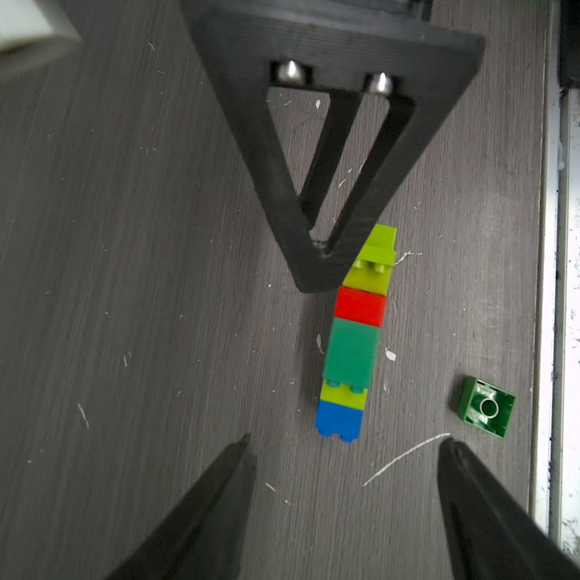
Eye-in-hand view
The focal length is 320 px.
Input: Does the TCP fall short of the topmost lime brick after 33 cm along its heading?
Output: No.
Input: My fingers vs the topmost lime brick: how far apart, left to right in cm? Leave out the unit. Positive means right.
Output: 2.2
